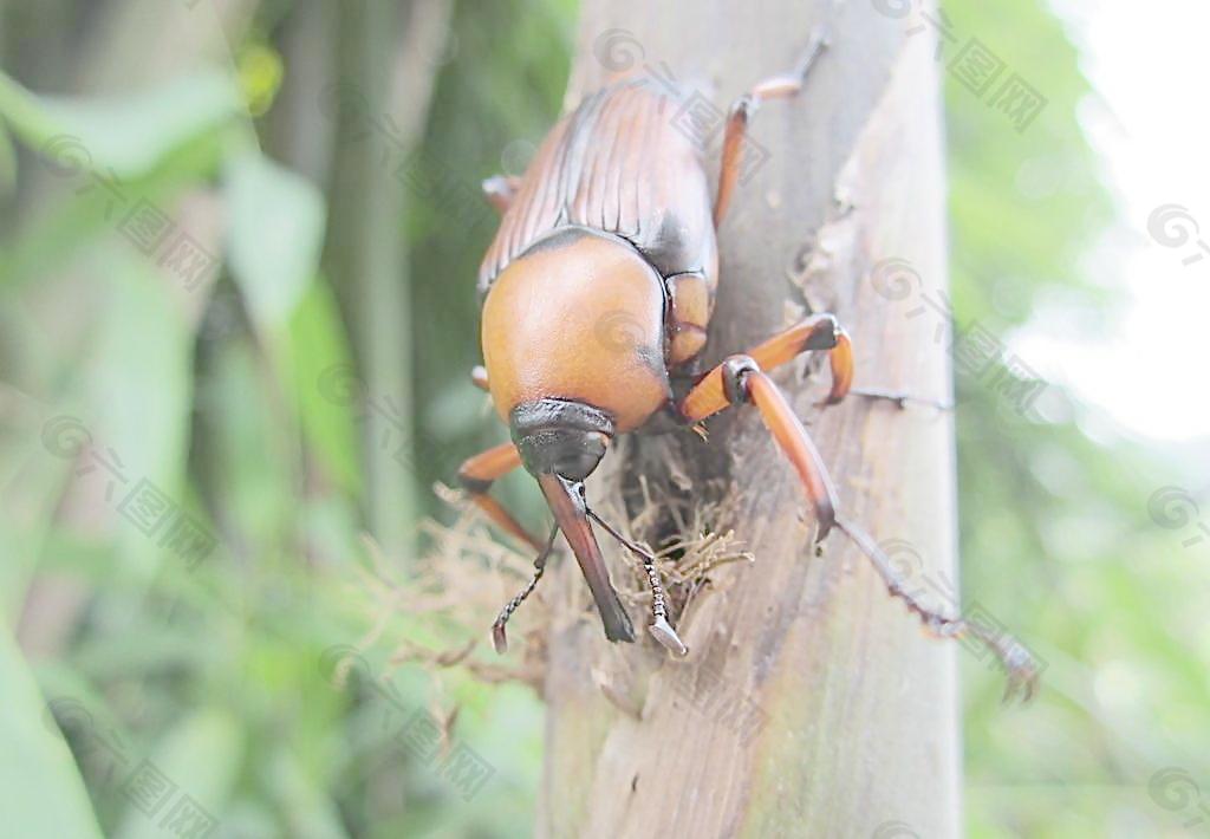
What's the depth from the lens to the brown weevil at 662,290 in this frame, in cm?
About 9.7 cm.
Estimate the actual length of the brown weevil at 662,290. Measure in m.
About 0.036 m.
